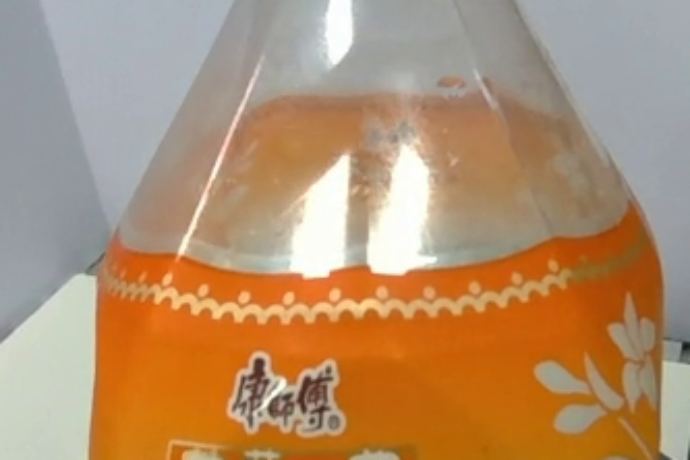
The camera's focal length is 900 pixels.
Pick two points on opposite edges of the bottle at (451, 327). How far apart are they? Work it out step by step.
Physical size ≈ 5.6 cm
Edges: (98, 327), (657, 327)
Size in the image = 657 - 98 = 559 px
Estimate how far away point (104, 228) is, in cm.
109.4
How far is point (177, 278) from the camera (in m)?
0.083
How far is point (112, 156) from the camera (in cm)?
103.6
